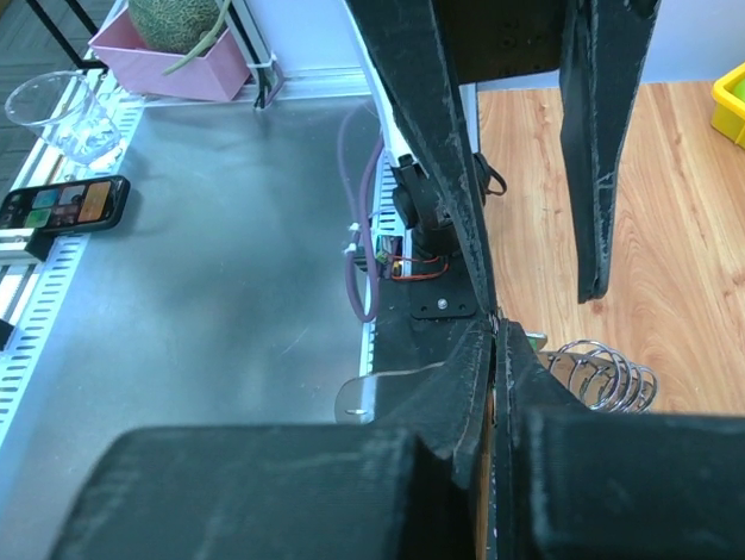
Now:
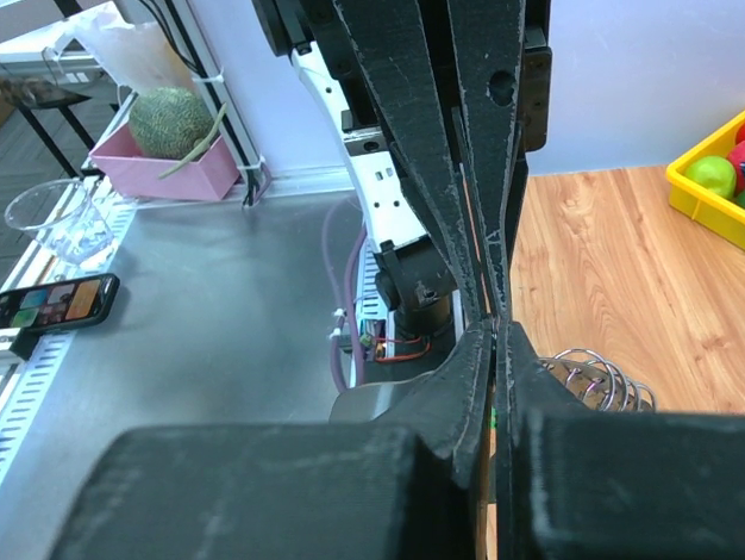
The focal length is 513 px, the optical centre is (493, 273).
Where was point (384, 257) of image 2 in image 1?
[403, 173]
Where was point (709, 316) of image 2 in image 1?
[743, 250]
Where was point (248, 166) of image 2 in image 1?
[258, 64]
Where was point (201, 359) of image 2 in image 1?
[215, 268]
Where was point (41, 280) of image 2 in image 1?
[51, 179]
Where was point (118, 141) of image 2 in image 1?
[118, 30]
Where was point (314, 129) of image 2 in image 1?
[328, 24]
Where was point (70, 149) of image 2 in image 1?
[77, 38]
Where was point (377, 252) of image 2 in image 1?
[395, 166]
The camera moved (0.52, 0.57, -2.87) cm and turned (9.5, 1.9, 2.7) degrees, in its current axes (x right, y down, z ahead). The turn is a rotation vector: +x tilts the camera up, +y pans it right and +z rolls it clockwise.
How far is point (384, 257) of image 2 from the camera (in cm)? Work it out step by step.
Match in image 1: (403, 173)
Lens distortion: small
Without the rotation = (403, 173) rotated by (-9.5, -1.9, -2.7) degrees = (384, 264)
Parallax in y = 264 - 257 = 7 px, too small to triangulate
Depth by eye ≈ 47.3 cm
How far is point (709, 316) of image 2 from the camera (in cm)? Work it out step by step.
Match in image 1: (743, 250)
Lens distortion: small
Without the rotation = (743, 250) rotated by (-9.5, -1.9, -2.7) degrees = (724, 324)
Parallax in x = 724 - 709 = 15 px
Pixels from centre = 724 - 493 = 231 px
Depth = (focal length · move right - pixels from centre · move ahead) / parallax = (513 · 0.52 - 231 · (-2.87)) / 15 = (266.76 - (-662.97)) / 15 = 929.73 / 15 = 62.0 cm
